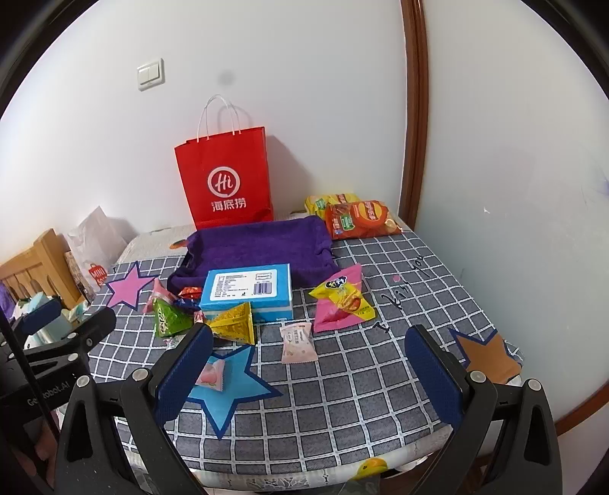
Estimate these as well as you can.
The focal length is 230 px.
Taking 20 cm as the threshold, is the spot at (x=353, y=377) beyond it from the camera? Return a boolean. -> true
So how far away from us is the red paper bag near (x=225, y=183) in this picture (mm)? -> 542 mm
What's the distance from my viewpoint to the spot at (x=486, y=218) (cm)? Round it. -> 46 cm
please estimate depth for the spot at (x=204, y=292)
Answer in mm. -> 375 mm
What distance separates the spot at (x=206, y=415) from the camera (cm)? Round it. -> 25 cm
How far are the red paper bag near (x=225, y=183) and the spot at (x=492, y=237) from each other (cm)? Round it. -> 68 cm
